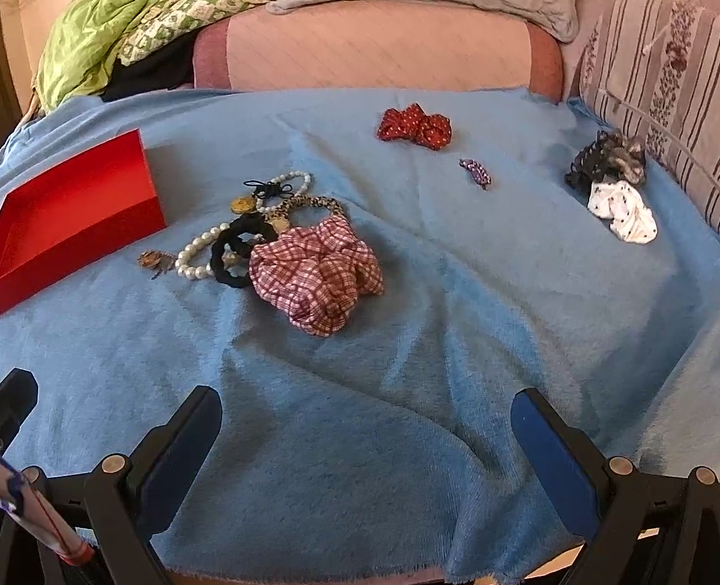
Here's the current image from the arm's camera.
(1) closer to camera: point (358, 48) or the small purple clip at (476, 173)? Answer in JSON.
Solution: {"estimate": "small purple clip at (476, 173)"}
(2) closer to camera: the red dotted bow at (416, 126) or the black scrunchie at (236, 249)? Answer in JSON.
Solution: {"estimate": "black scrunchie"}
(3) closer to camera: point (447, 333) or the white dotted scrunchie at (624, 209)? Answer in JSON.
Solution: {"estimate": "point (447, 333)"}
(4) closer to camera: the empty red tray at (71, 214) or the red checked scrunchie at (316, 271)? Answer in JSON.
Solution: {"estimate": "red checked scrunchie"}
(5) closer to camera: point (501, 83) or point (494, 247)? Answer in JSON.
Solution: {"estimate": "point (494, 247)"}
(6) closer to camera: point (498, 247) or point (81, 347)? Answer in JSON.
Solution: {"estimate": "point (81, 347)"}
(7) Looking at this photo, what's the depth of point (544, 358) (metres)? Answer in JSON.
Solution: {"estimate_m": 0.193}
